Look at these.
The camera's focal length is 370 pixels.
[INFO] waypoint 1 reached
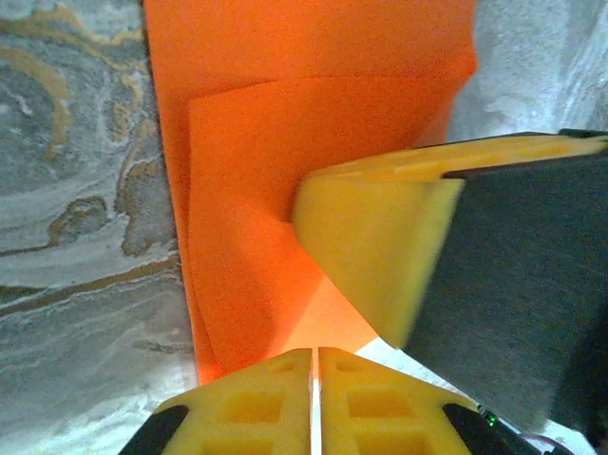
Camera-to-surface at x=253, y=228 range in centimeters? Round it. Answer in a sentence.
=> Measured from the camera, the surface at x=253, y=228 is 9 centimetres away.
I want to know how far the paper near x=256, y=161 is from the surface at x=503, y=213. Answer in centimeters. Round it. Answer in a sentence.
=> Measured point to point, the paper near x=256, y=161 and the surface at x=503, y=213 are 5 centimetres apart.
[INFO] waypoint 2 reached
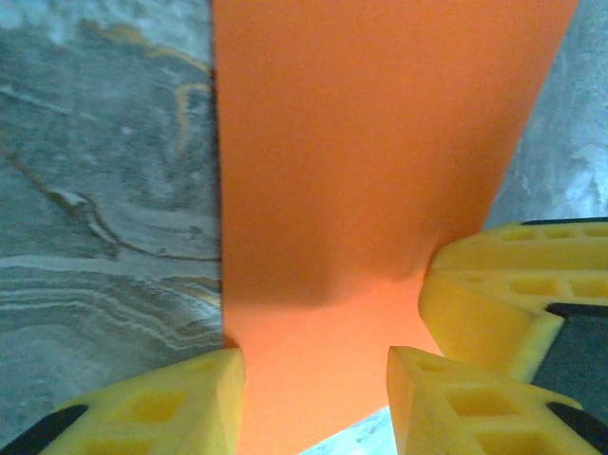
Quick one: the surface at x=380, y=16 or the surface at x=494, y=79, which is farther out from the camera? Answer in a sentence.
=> Of the surface at x=494, y=79 and the surface at x=380, y=16, the one sitting further away is the surface at x=494, y=79.
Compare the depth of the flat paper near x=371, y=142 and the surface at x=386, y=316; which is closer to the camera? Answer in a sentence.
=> Of the flat paper near x=371, y=142 and the surface at x=386, y=316, nearest the camera position is the flat paper near x=371, y=142.
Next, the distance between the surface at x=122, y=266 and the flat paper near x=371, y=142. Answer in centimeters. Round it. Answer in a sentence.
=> The estimated distance from the flat paper near x=371, y=142 to the surface at x=122, y=266 is 6 centimetres.
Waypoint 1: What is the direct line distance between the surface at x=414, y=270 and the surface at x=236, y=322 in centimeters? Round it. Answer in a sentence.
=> The straight-line distance between the surface at x=414, y=270 and the surface at x=236, y=322 is 5 centimetres.
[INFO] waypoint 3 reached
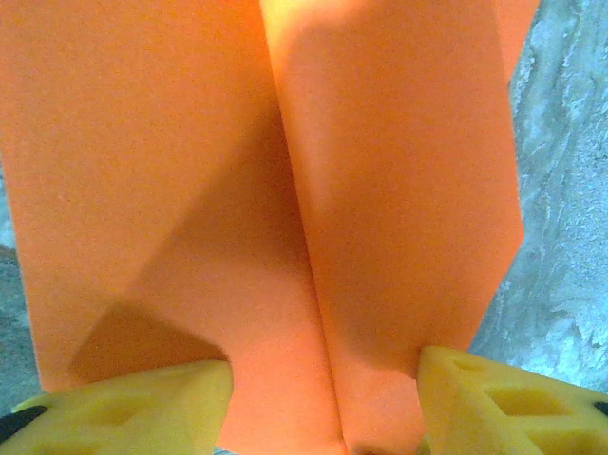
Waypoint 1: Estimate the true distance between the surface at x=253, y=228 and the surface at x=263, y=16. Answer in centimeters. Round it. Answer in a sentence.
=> In the real scene, the surface at x=253, y=228 and the surface at x=263, y=16 are separated by 4 centimetres, point to point.
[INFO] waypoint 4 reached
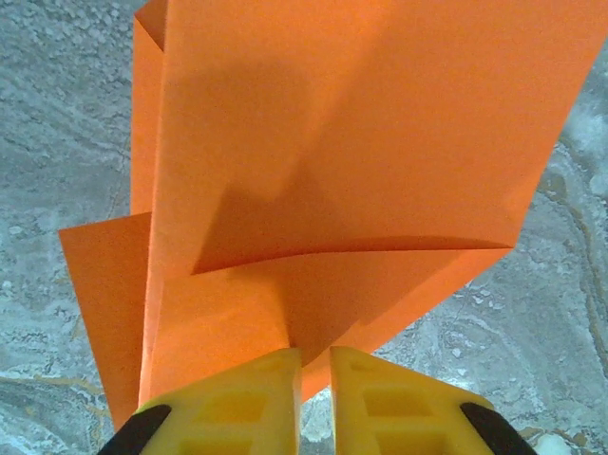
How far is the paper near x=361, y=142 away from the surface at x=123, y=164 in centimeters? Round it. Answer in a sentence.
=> The direct distance between the paper near x=361, y=142 and the surface at x=123, y=164 works out to 6 centimetres.
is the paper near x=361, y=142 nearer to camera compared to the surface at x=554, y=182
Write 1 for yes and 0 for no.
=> 1
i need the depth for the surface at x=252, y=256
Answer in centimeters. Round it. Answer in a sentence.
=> The surface at x=252, y=256 appears at a camera distance of 8 centimetres.
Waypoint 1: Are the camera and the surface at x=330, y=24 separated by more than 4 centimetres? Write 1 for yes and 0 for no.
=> 1
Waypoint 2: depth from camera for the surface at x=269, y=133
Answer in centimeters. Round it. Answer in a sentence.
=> The camera is separated from the surface at x=269, y=133 by 7 centimetres.
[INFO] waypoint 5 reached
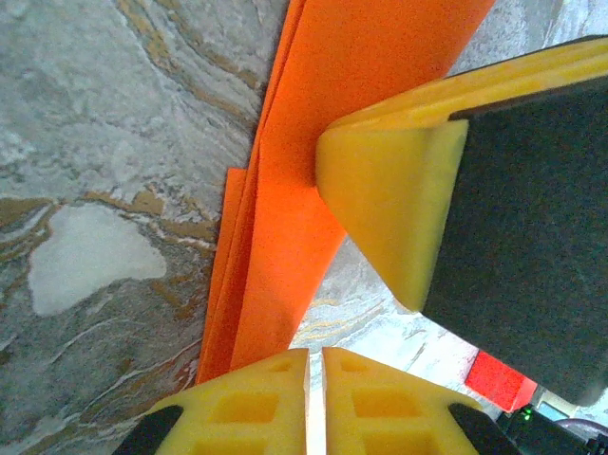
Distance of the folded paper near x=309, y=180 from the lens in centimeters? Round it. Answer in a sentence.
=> The camera is separated from the folded paper near x=309, y=180 by 9 centimetres.
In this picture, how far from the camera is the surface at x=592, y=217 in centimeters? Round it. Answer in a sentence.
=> The surface at x=592, y=217 lies at roughly 5 centimetres from the camera.
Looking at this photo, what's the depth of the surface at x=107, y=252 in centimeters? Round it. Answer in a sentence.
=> Seen from the camera, the surface at x=107, y=252 lies at a depth of 6 centimetres.
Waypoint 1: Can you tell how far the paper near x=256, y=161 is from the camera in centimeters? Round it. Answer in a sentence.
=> The camera is separated from the paper near x=256, y=161 by 8 centimetres.
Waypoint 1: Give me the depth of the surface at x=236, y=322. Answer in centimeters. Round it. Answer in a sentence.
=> The surface at x=236, y=322 appears at a camera distance of 10 centimetres.
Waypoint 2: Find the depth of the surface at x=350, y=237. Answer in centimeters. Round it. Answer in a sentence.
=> The surface at x=350, y=237 lies at roughly 10 centimetres from the camera.
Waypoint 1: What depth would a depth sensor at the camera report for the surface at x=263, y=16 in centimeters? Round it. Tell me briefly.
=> The scene depth at the surface at x=263, y=16 is 7 centimetres.
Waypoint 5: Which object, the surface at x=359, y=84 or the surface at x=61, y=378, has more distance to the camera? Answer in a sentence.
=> Of the two, the surface at x=359, y=84 and the surface at x=61, y=378, the farther is the surface at x=359, y=84.
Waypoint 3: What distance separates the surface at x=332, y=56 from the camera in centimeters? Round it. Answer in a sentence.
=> Measured from the camera, the surface at x=332, y=56 is 6 centimetres away.
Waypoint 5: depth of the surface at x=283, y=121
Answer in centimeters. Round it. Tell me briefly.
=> The depth of the surface at x=283, y=121 is 8 centimetres.
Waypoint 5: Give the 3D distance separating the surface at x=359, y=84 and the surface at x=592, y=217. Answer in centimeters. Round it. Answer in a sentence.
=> Going straight from the surface at x=359, y=84 to the surface at x=592, y=217 covers 6 centimetres.
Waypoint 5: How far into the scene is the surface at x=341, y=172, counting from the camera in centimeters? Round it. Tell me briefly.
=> The scene depth at the surface at x=341, y=172 is 8 centimetres.
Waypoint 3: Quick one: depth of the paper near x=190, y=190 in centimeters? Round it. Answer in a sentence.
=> Seen from the camera, the paper near x=190, y=190 lies at a depth of 7 centimetres.
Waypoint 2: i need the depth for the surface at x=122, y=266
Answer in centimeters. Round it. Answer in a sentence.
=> The z-distance from the camera to the surface at x=122, y=266 is 7 centimetres.
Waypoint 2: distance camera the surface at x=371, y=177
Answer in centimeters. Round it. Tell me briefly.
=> The scene depth at the surface at x=371, y=177 is 9 centimetres.
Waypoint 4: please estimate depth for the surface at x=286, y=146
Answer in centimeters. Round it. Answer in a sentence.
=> Seen from the camera, the surface at x=286, y=146 lies at a depth of 8 centimetres.
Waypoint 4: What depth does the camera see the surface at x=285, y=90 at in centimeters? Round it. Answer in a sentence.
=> The range from the camera to the surface at x=285, y=90 is 7 centimetres.
